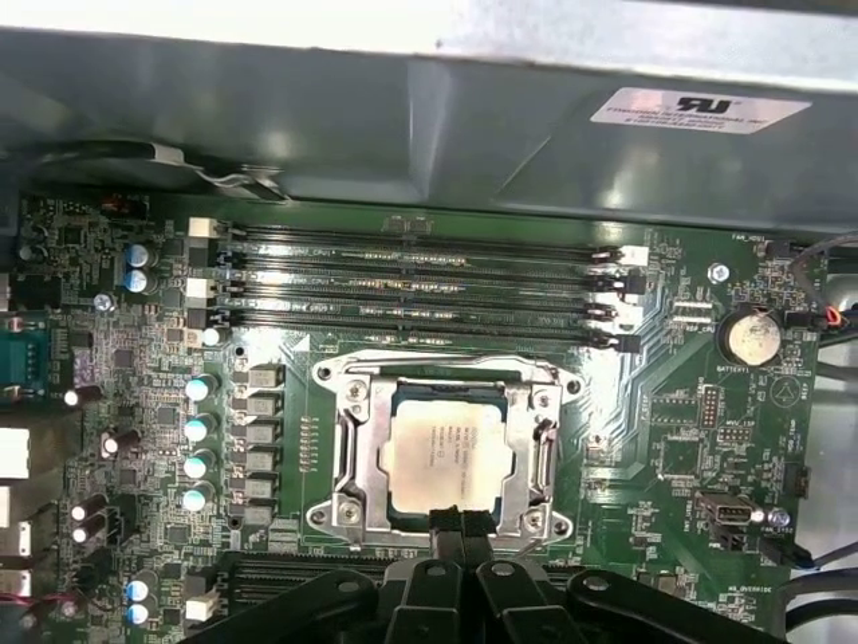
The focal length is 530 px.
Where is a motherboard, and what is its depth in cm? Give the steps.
Pixel: (292, 379)
Opposite edges: (48, 414), (803, 456)
Size in pixels = √((803 - 48)² + (456 - 414)²) = 756 px
Physical size ≈ 28.7 cm
Distance = focal length · physical size / size in pixels = 530 · 28.7 / 756 = 20.1 cm
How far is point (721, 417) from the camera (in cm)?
20.7
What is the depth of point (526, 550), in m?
0.207
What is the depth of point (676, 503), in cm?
21.0
